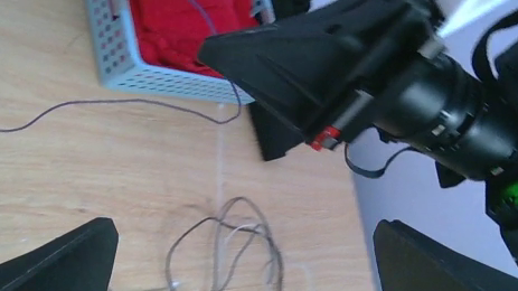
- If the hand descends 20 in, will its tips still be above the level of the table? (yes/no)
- No.
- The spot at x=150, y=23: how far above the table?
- Roughly 1.4 in.
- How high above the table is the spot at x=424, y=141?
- Roughly 13.2 in.
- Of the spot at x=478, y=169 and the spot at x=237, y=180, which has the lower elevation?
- The spot at x=237, y=180.
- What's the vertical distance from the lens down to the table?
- Roughly 16.3 in.
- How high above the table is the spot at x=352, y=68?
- Roughly 12.7 in.
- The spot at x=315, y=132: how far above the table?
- Roughly 11.3 in.
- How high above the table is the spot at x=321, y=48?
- Roughly 12.2 in.
